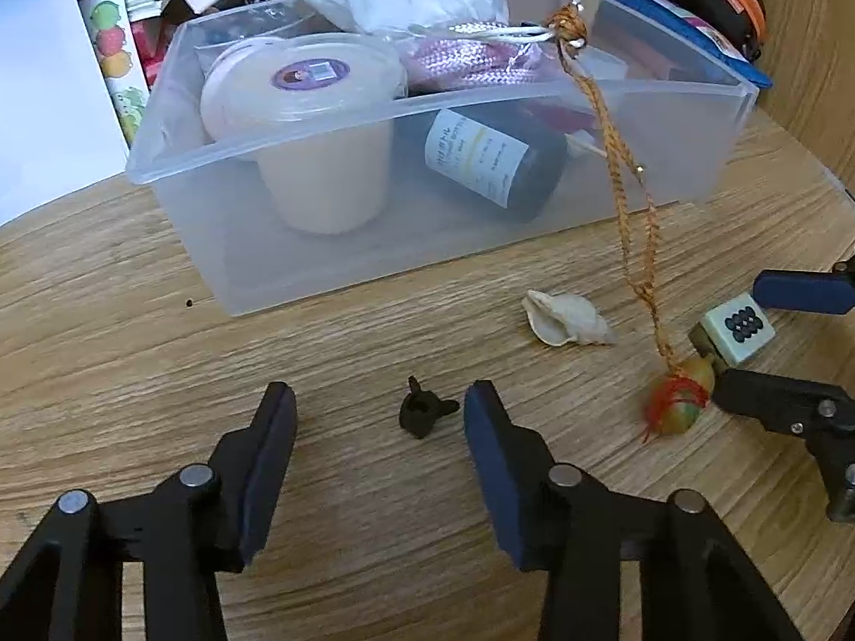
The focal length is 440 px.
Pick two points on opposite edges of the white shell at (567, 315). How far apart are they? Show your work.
Real span ≈ 1.8 cm
Opposite edges: (564, 345), (570, 293)
Span in pixels = sqrt((570 - 564)^2 + (345 - 293)^2) = 52 px
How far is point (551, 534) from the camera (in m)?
0.06
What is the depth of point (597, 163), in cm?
14.8
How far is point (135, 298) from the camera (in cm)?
16.4
